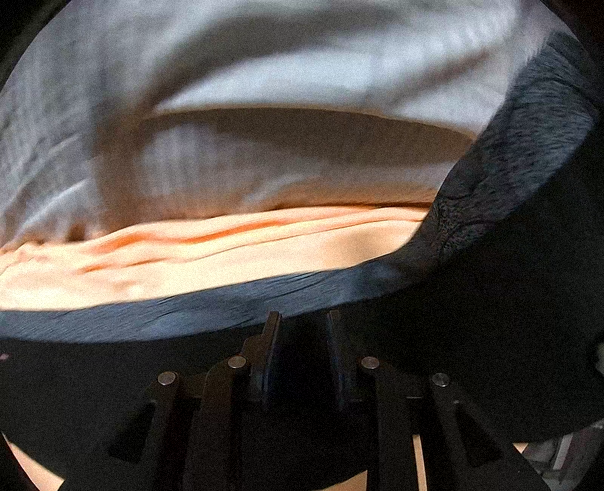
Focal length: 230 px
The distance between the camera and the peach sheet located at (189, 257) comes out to 18.9 cm.
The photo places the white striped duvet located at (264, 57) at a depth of 9.7 cm.
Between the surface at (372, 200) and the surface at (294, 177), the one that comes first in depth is the surface at (294, 177).
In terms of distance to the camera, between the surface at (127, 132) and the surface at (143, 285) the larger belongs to the surface at (143, 285).
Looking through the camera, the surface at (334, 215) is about 22.6 cm away.
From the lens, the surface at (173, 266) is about 18.5 cm away.
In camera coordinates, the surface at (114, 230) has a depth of 17.8 cm.
